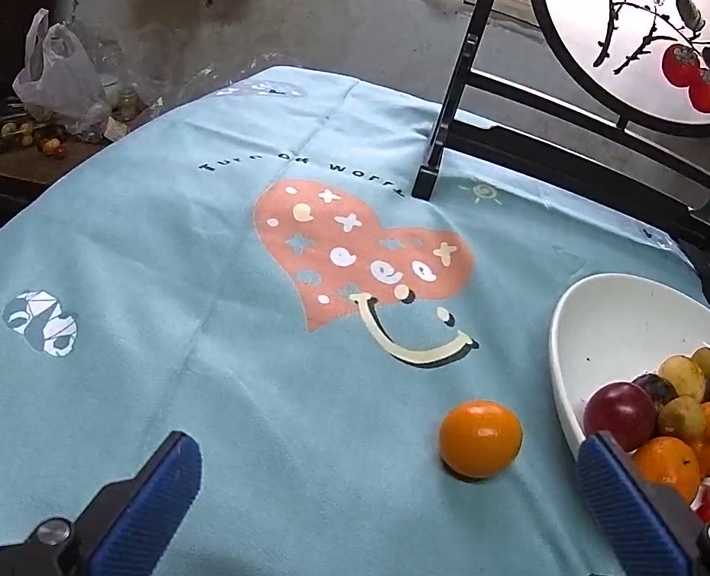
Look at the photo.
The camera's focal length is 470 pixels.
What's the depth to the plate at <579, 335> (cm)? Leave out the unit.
28.2
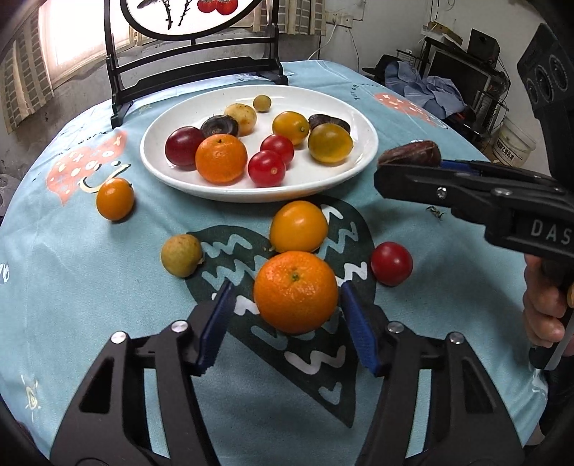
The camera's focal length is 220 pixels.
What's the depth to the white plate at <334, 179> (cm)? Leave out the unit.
14.9
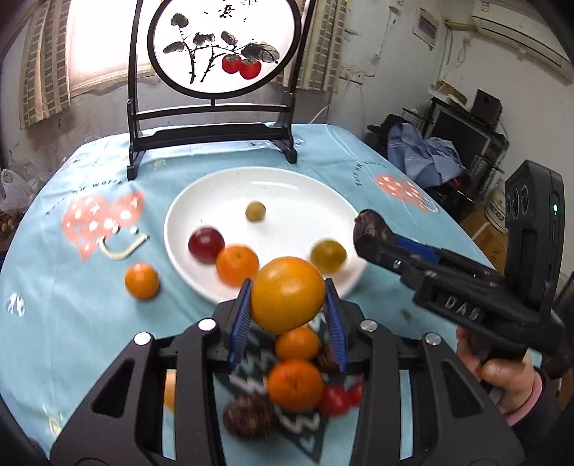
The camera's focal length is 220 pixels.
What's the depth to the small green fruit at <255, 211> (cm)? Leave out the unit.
28.8
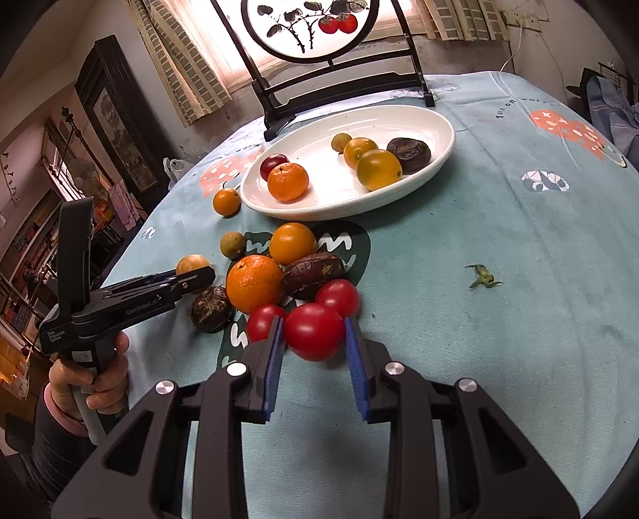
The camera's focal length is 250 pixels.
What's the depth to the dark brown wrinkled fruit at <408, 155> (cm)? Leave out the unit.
20.1
